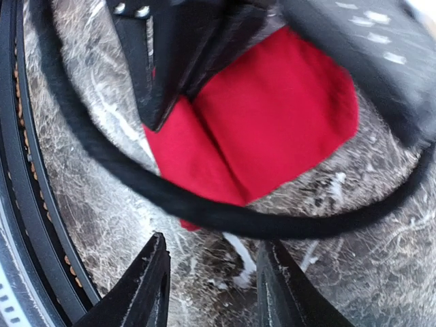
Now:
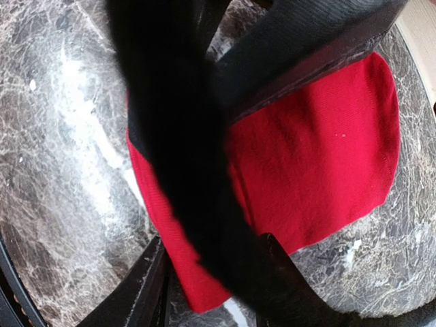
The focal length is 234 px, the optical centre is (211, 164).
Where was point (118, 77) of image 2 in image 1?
[129, 86]
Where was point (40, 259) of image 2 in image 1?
[86, 215]
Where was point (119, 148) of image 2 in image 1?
[135, 127]
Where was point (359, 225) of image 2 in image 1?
[336, 158]
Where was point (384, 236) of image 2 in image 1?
[372, 169]
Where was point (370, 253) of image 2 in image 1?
[361, 186]
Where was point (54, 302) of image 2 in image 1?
[95, 251]
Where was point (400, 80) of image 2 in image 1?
hidden
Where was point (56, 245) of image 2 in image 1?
[97, 202]
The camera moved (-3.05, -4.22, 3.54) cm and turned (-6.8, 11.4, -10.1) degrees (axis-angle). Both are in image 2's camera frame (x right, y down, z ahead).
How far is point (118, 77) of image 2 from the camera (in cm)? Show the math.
Match in image 1: (129, 86)
Lens distortion: too large to triangulate
Estimated depth: about 8.8 cm
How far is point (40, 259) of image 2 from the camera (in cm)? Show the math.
Match in image 1: (86, 215)
Lens distortion: too large to triangulate
Estimated depth: about 8.2 cm
